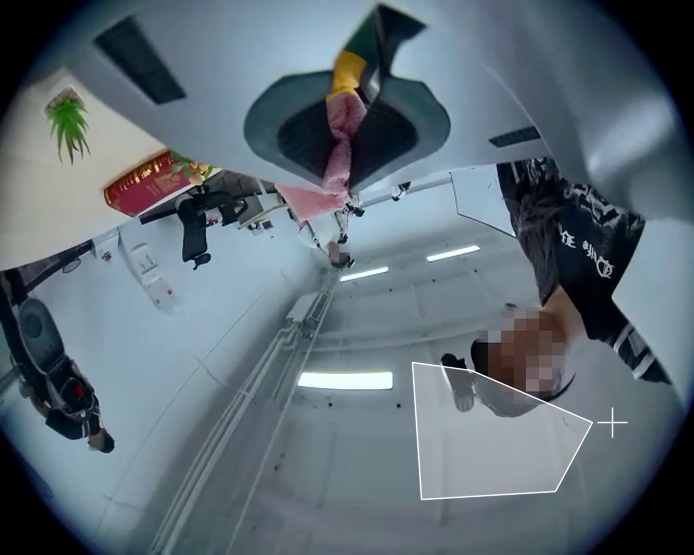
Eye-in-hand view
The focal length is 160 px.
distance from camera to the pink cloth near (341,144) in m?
0.09
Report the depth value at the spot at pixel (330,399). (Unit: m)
2.43
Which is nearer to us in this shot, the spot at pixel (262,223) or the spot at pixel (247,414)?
spot at pixel (247,414)
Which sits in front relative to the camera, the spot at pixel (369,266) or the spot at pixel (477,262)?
spot at pixel (477,262)
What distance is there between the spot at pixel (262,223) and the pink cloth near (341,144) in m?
4.03
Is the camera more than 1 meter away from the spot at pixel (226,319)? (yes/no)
Yes
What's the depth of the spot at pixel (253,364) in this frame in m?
2.68
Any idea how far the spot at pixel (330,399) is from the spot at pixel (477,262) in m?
4.80
